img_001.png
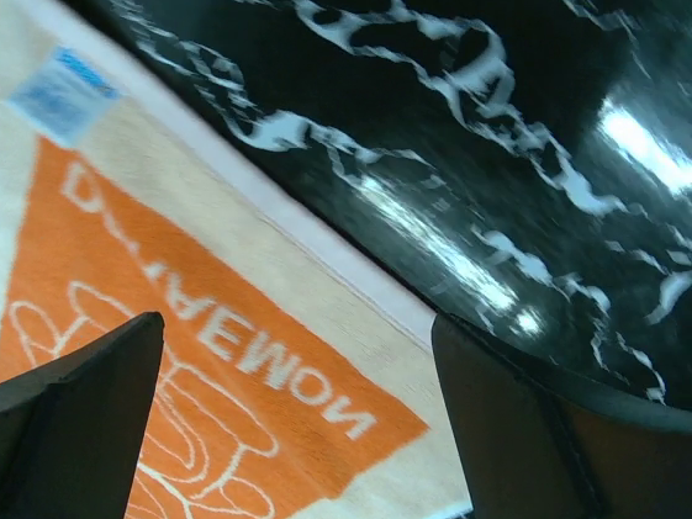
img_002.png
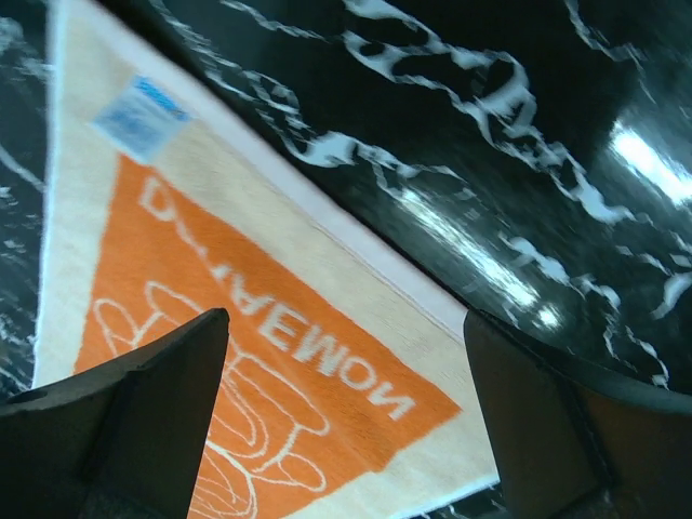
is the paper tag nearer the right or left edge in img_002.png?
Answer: left
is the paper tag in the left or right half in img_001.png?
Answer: left
